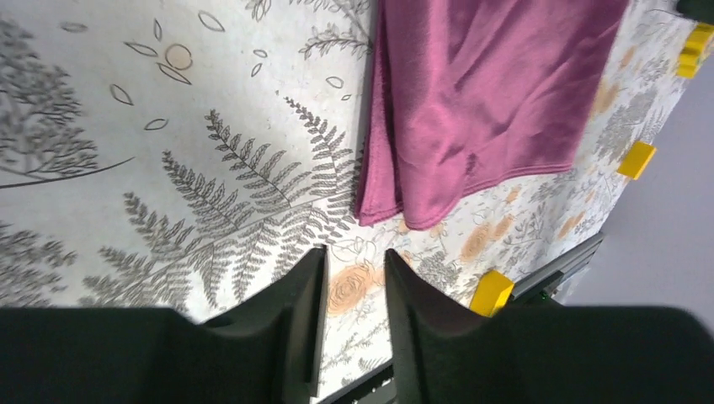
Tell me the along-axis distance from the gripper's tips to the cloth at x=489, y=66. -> Approx. 10.6 cm.
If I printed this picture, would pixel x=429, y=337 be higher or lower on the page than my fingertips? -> Lower.
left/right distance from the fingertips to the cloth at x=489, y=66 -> Right by 7.5 cm.
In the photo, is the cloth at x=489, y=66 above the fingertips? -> Yes.
